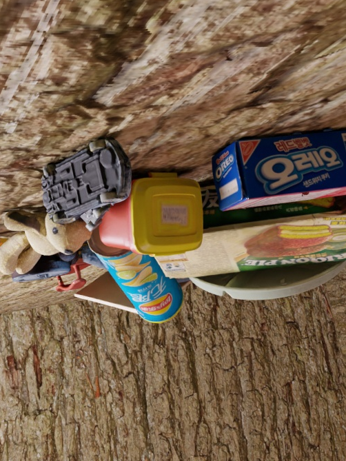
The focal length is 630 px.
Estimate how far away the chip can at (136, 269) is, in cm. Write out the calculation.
Edges: (98, 228), (166, 321)
Real size across the view ≈ 14.7 cm
Size in the image = sqrt((166 - 98)^2 + (321 - 228)^2) = 115 px
Depth = focal length * real size / size in the image = 630 * 14.7 / 115 = 80.5 cm
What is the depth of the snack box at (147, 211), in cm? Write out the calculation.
Edges: (97, 227), (203, 227)
Real size across the view ≈ 10.6 cm
Size in the image = 203 - 97 = 106 px
Depth = focal length * real size / size in the image = 630 * 10.6 / 106 = 63.0 cm
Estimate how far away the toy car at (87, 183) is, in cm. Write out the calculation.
Edges: (92, 141), (92, 229)
Real size across the view ≈ 7.0 cm
Size in the image = 229 - 141 = 88 px
Depth = focal length * real size / size in the image = 630 * 7.0 / 88 = 50.1 cm
